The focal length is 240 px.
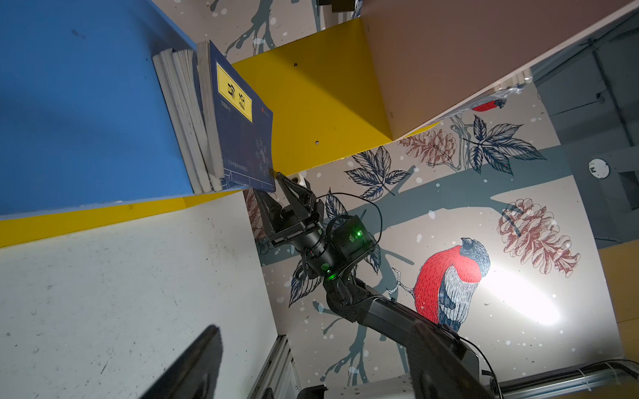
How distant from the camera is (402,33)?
271mm

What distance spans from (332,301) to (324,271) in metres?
0.050

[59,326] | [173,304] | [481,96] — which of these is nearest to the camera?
[481,96]

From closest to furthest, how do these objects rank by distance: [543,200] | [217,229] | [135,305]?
[135,305] < [217,229] < [543,200]

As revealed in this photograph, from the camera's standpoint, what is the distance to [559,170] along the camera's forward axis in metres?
0.709

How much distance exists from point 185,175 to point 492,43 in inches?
10.22

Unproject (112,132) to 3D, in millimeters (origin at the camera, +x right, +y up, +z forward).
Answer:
(-143, 43, 164)

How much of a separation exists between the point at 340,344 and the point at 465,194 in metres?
0.576

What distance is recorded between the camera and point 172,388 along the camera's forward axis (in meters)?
0.064

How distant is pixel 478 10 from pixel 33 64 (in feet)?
0.848

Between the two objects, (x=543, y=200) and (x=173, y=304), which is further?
(x=543, y=200)

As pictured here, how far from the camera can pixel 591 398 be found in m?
0.713

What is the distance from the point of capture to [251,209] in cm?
82.1

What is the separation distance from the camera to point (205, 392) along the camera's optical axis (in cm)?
8.2

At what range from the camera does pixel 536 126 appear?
724 millimetres

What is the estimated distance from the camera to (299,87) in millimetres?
413

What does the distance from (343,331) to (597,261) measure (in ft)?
2.410

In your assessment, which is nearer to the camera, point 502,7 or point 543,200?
point 502,7

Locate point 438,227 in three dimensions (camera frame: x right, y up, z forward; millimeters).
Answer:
(356, -78, 745)

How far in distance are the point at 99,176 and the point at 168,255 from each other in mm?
273

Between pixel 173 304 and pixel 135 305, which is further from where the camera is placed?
pixel 173 304

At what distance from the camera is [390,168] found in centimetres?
76.8

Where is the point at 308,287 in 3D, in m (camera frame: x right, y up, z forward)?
(-0.037, -0.262, 0.791)
